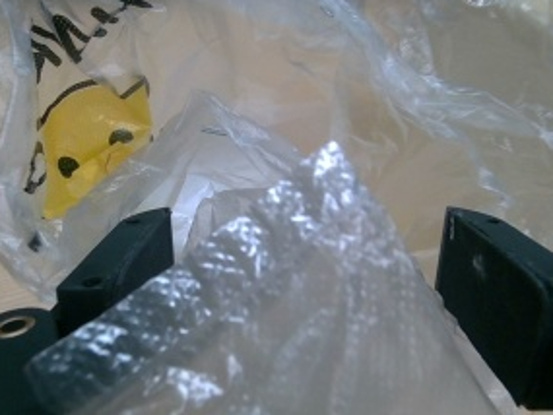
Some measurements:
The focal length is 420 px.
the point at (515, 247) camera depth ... 0.082 m
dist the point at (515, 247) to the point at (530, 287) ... 0.012 m
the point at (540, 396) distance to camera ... 0.072 m
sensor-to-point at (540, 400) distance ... 0.072 m
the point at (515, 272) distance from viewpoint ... 0.076 m
